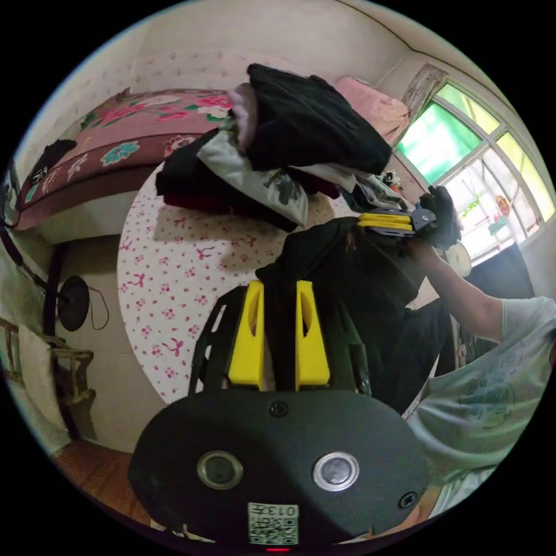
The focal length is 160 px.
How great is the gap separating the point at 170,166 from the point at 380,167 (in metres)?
0.391

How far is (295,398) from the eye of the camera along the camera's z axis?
0.048 meters

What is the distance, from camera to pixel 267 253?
33.9cm

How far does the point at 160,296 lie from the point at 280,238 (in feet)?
0.897

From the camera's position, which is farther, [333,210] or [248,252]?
[333,210]

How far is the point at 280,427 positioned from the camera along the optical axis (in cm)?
4.0

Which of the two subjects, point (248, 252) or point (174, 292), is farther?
point (248, 252)

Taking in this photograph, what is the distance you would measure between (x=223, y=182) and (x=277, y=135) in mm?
123

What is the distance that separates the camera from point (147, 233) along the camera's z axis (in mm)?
252

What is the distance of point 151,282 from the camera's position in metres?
0.230

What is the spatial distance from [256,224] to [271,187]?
0.098 metres

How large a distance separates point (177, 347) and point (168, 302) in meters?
0.076

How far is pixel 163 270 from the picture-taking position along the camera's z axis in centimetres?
24.6

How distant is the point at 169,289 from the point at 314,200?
469 mm

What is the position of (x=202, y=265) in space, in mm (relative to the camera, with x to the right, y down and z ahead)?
(-142, -30, 278)

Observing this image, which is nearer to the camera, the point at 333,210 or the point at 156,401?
the point at 156,401

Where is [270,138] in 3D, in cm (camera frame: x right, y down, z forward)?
(-1.3, -18.4, 16.0)

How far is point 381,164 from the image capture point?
0.782ft

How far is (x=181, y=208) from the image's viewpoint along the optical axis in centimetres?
29.7

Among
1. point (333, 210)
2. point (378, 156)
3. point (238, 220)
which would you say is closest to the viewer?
point (378, 156)

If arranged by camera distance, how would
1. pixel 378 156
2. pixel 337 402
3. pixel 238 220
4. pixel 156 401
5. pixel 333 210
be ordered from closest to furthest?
1. pixel 337 402
2. pixel 156 401
3. pixel 378 156
4. pixel 238 220
5. pixel 333 210

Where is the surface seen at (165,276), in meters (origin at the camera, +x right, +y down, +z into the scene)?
(-0.203, -0.009, 0.244)

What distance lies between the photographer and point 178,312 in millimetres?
235
